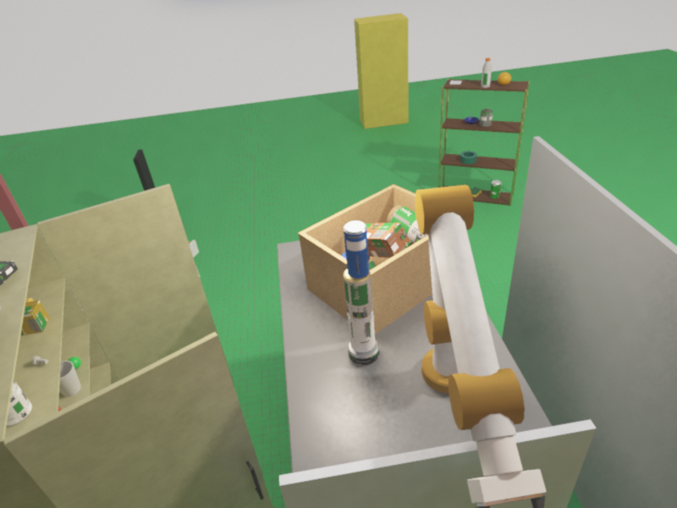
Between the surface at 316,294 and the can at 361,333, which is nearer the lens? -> can at 361,333
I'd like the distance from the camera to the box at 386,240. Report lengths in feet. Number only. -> 4.4
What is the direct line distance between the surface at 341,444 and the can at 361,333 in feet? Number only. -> 0.9
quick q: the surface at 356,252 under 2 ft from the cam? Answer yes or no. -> no
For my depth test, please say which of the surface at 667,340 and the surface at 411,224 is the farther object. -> surface at 411,224
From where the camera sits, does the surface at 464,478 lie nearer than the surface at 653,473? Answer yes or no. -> yes
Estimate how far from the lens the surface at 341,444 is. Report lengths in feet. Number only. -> 3.7
